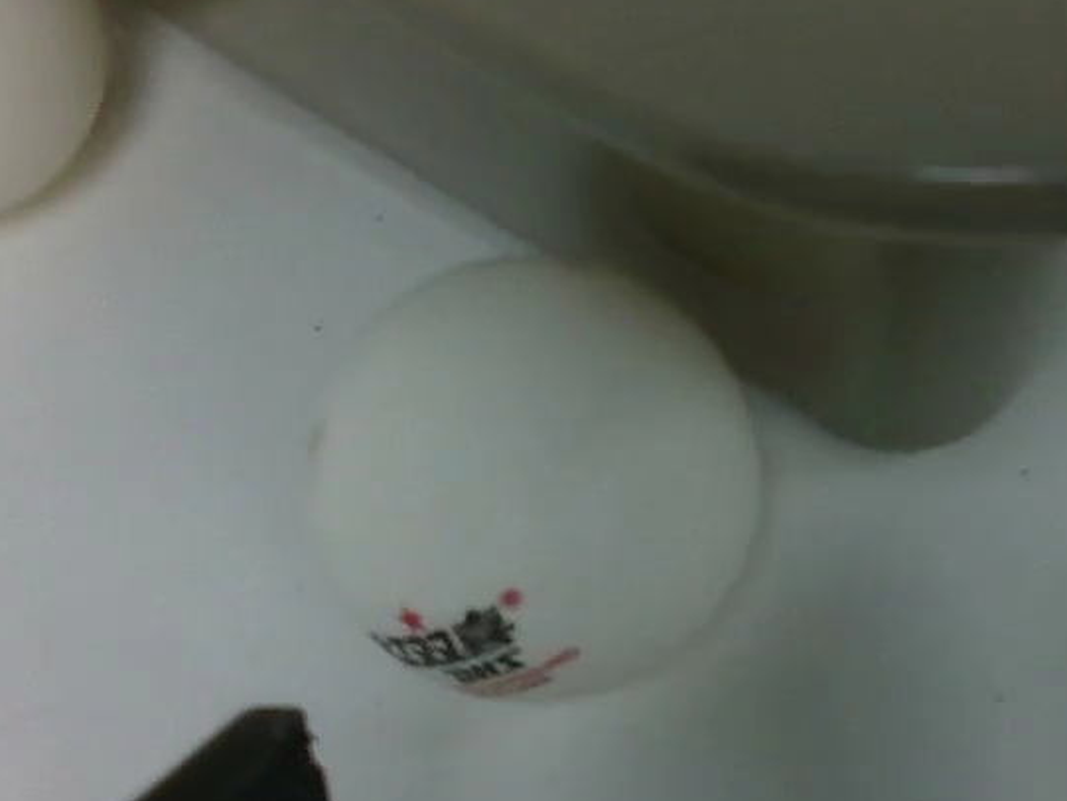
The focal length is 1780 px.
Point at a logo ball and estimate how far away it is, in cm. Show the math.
Position in the image: (533, 472)
Endpoints: (309, 470), (765, 486)
Apparent size = sqrt((765 - 309)^2 + (486 - 470)^2) = 456 px
Physical size: about 4.0 cm
Depth = focal length * physical size / apparent size = 1780 * 4.0 / 456 = 15.6 cm
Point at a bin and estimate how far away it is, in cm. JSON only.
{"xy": [750, 73], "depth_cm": 9.7}
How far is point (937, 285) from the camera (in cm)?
13.7
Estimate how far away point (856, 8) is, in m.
0.10
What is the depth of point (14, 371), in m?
0.20
